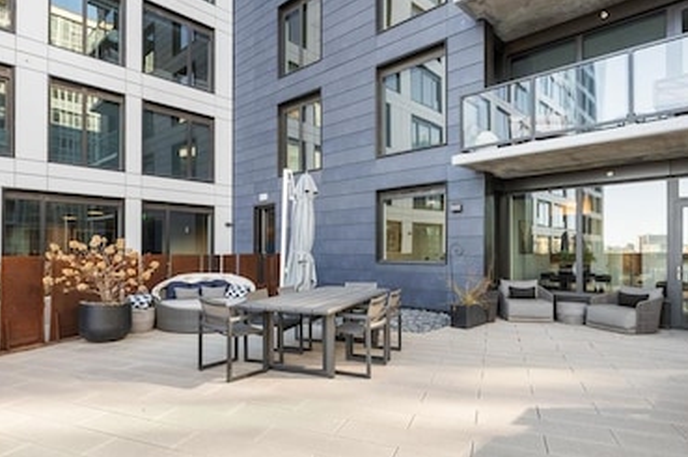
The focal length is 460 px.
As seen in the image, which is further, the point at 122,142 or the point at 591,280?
the point at 122,142

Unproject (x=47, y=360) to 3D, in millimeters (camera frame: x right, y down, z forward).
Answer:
(-3339, 1504, 4963)

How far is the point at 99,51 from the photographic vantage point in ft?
34.0

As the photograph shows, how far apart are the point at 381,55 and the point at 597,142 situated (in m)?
4.96

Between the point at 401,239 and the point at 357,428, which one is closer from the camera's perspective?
the point at 357,428

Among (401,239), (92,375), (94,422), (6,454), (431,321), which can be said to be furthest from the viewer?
(401,239)

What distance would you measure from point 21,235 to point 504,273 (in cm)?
944

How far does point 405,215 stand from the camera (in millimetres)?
10033

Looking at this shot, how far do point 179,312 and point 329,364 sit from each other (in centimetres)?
336

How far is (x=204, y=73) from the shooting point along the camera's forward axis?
12.8 metres

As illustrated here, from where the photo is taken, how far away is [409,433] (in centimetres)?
305

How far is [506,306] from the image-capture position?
8.30 m

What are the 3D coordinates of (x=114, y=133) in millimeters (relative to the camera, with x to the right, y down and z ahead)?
(-5246, -2111, 10486)

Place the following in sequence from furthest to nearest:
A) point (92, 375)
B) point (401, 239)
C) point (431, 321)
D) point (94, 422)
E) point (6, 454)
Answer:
point (401, 239)
point (431, 321)
point (92, 375)
point (94, 422)
point (6, 454)

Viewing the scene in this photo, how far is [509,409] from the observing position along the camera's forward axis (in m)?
3.56

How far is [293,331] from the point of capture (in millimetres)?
7024

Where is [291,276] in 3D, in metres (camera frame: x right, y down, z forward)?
(-0.79, 0.75, 6.74)

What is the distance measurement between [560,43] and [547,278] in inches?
173

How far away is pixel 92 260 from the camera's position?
6.26 meters

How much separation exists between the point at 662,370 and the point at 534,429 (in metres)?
2.60

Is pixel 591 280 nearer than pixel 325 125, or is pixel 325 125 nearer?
pixel 591 280

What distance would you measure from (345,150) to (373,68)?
1.84m

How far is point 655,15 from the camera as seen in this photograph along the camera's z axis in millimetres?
8047
